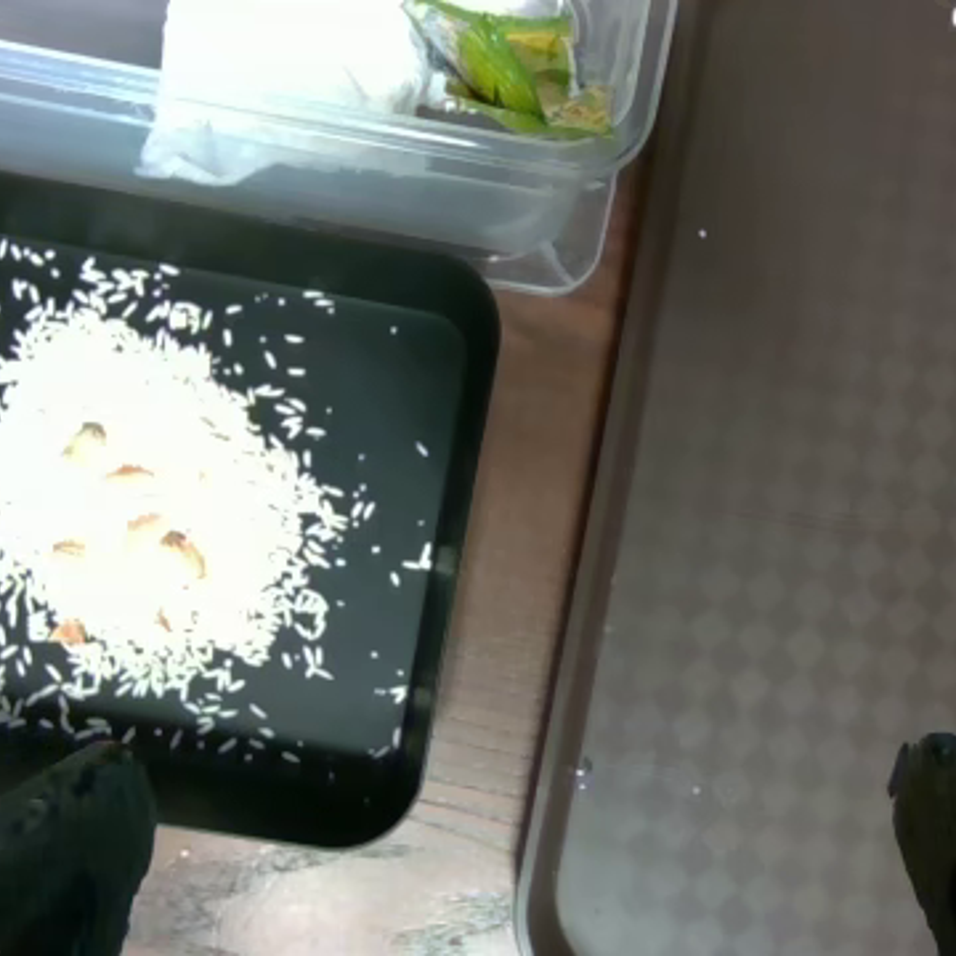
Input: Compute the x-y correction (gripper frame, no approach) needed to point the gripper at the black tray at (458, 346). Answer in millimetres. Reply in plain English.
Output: The alignment correction needed for the black tray at (458, 346) in the end effector's frame is 21 millimetres to the left and 22 millimetres down.
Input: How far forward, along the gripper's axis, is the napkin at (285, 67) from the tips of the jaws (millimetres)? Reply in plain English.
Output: In the pointing direction, the distance still to close between the jaws and the napkin at (285, 67) is 261 millimetres.
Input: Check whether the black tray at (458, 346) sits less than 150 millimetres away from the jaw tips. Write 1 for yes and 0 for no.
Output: 0
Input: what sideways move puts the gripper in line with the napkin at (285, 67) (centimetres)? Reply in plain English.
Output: The side offset from the fingertips to the napkin at (285, 67) works out to 8 centimetres to the left.
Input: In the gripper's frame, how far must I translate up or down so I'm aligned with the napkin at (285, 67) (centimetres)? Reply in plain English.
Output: The up/down move of the end effector in its own frame that lines it up with the napkin at (285, 67) is 7 centimetres up.
